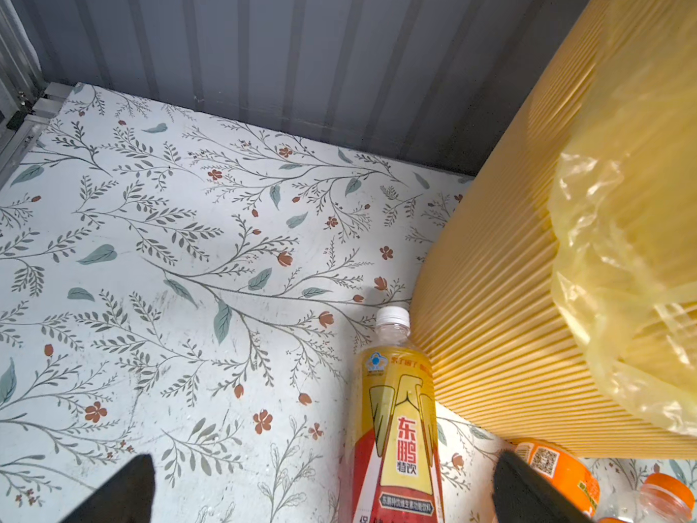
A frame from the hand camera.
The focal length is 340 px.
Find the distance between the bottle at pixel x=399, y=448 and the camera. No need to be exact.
23cm
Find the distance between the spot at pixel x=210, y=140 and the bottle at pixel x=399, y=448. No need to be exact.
37cm
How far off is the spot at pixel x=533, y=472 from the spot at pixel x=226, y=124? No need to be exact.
45cm
